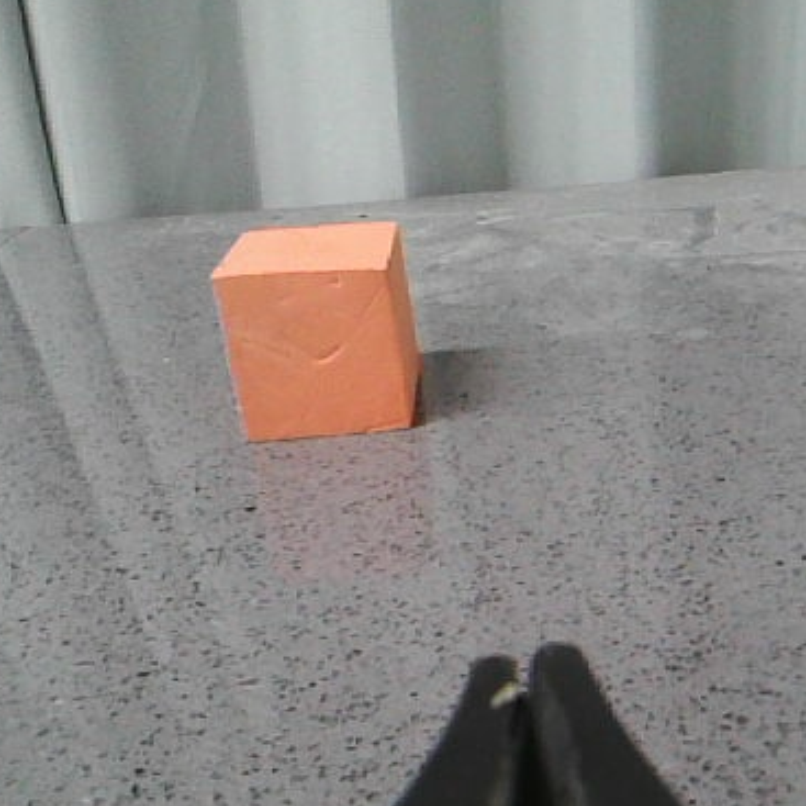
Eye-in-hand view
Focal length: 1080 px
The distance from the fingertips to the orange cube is 274 mm.
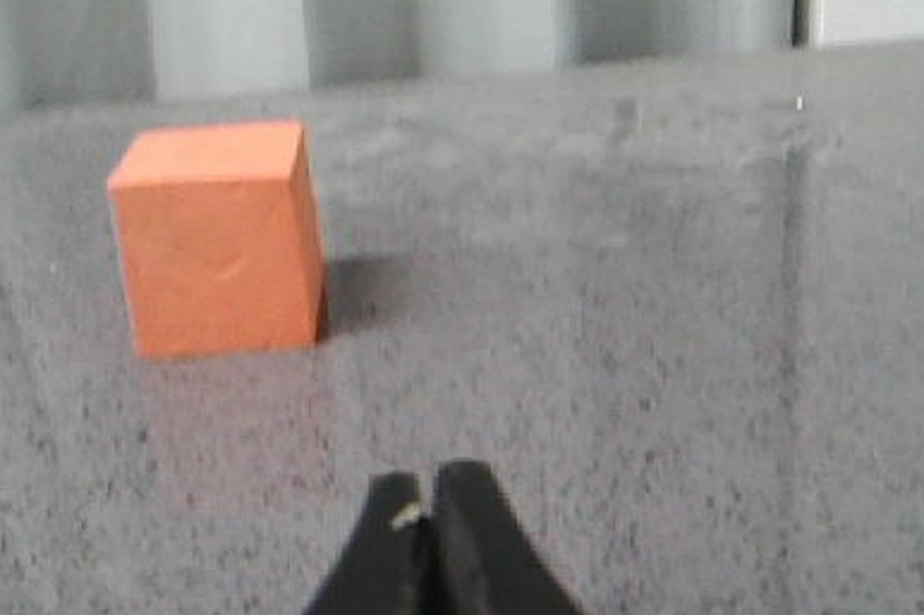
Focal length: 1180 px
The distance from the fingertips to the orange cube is 277 mm.
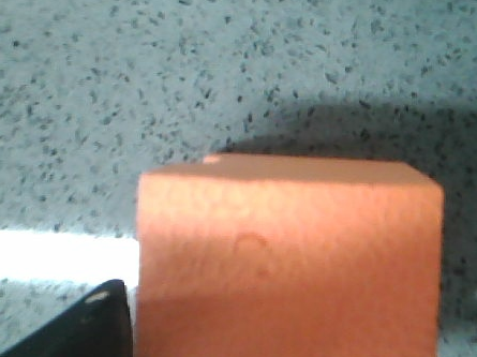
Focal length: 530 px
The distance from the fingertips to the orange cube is 14 mm.
